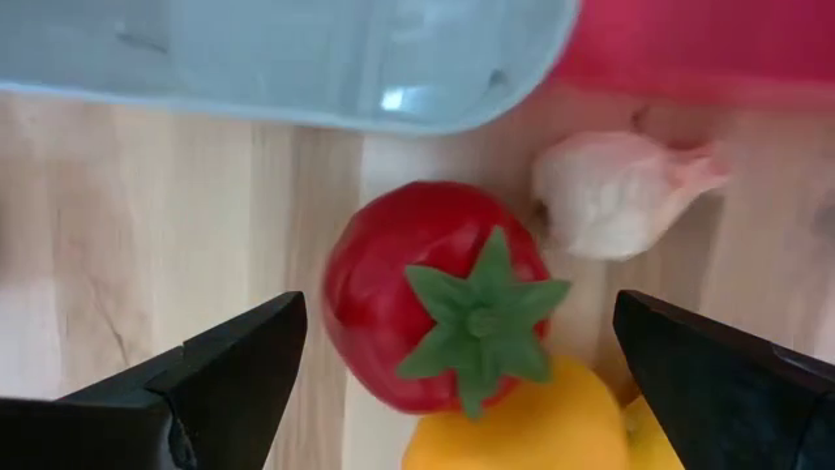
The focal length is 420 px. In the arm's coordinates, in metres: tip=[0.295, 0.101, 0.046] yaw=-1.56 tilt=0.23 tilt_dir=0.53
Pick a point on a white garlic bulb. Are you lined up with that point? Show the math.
White garlic bulb: at (613, 196)
Spot straight below the gripper: (460, 313)
Gap right in the picture ≈ 0.040 m
Gap up in the picture ≈ 0.030 m
Picture right, in the arm's axes = (cos(yaw), sin(yaw)) = (cos(-1.56), sin(-1.56)) = (0.011, -1.000)
Picture up, in the arm's axes = (-sin(yaw), cos(yaw)) = (1.000, 0.011)
Move = gap right × picture right + gap up × picture up = 0.040 × (0.011, -1.000) + 0.030 × (1.000, 0.011) = (0.030, -0.040) m
Goal = tip + move = (0.295, 0.101) + (0.030, -0.040) = (0.325, 0.061) m
Length of the move = √(0.030² + (-0.040)²) = 0.050 m
Lined up (within 0.02 m)? 0.050 ≥ 0.02, so no
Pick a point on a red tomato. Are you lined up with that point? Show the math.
Red tomato: at (431, 294)
Spot straight below the gripper: (460, 313)
Gap right in the picture ≈ -0.007 m
Gap up in the picture ≈ 0.007 m
Picture right, in the arm's axes = (cos(yaw), sin(yaw)) = (cos(-1.56), sin(-1.56)) = (0.011, -1.000)
Picture up, in the arm's axes = (-sin(yaw), cos(yaw)) = (1.000, 0.011)
Move = gap right × picture right + gap up × picture up = -0.007 × (0.011, -1.000) + 0.007 × (1.000, 0.011) = (0.007, 0.007) m
Goal = tip + move = (0.295, 0.101) + (0.007, 0.007) = (0.302, 0.108) m
Length of the move = √(0.007² + 0.007²) = 0.010 m
Lined up (within 0.02 m)? 0.010 < 0.02, so yes
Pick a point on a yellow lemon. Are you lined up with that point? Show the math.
Yellow lemon: at (523, 424)
Spot straight below the gripper: (460, 313)
Gap right in the picture ≈ 0.019 m
Gap up in the picture ≈ -0.038 m
Picture right, in the arm's axes = (cos(yaw), sin(yaw)) = (cos(-1.56), sin(-1.56)) = (0.011, -1.000)
Picture up, in the arm's axes = (-sin(yaw), cos(yaw)) = (1.000, 0.011)
Move = gap right × picture right + gap up × picture up = 0.019 × (0.011, -1.000) + (-0.038) × (1.000, 0.011) = (-0.038, -0.019) m
Goal = tip + move = (0.295, 0.101) + (-0.038, -0.019) = (0.257, 0.082) m
Length of the move = √((-0.038)² + (-0.019)²) = 0.042 m
Lined up (within 0.02 m)? 0.042 ≥ 0.02, so no
